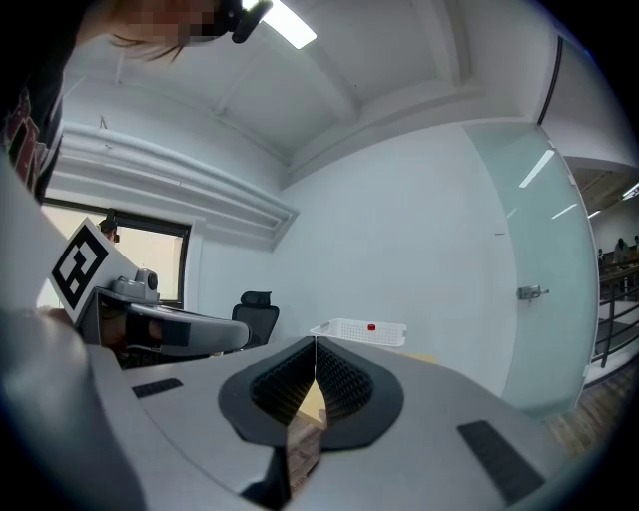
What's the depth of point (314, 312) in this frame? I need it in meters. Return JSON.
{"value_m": 1.539}
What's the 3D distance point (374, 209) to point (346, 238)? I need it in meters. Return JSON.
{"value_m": 0.371}
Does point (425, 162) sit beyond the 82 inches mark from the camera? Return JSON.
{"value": false}
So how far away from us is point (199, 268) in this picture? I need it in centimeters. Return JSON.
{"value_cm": 129.2}
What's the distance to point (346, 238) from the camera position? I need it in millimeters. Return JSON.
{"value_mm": 1416}
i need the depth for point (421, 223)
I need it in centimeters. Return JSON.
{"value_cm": 103.9}
